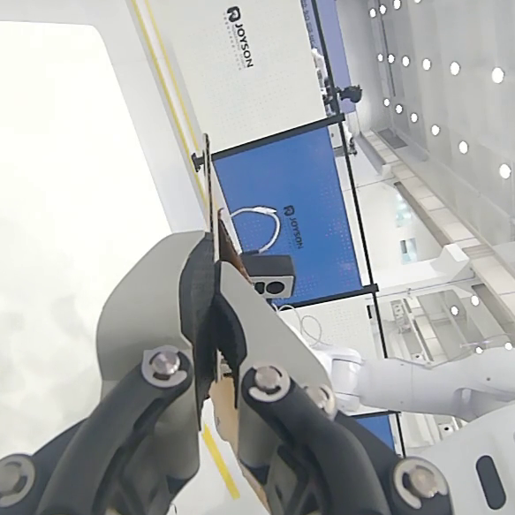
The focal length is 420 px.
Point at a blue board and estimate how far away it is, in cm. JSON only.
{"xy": [289, 175], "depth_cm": 326.8}
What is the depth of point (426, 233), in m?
7.01
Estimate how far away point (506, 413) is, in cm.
53.3
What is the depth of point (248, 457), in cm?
9.4
